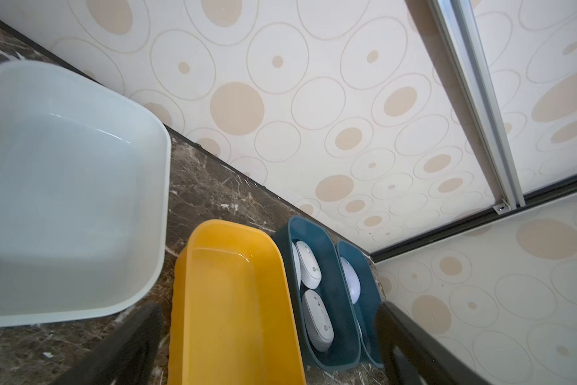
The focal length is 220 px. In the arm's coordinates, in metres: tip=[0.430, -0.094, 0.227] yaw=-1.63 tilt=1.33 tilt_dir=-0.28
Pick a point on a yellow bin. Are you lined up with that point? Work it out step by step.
Yellow bin: pixel (234, 332)
Spot straight below the gripper: (116, 369)
Error right in the image ≈ 0.129 m
Error up in the image ≈ 0.050 m
Image right, in the arm's axes = (cos(yaw), sin(yaw)) = (cos(-1.63), sin(-1.63)) = (-0.059, -0.998)
Image up, in the arm's axes = (-sin(yaw), cos(yaw)) = (0.998, -0.059)
Move = error right · image right + error up · image up = 0.129 · (-0.059, -0.998) + 0.050 · (0.998, -0.059) = (0.042, -0.132) m
New position = tip + move = (0.430, -0.094) + (0.042, -0.132) = (0.472, -0.226) m
Distance to move = √(0.042² + (-0.132)²) = 0.139 m
Lined up (within 0.02 m)? 0.139 ≥ 0.02, so no
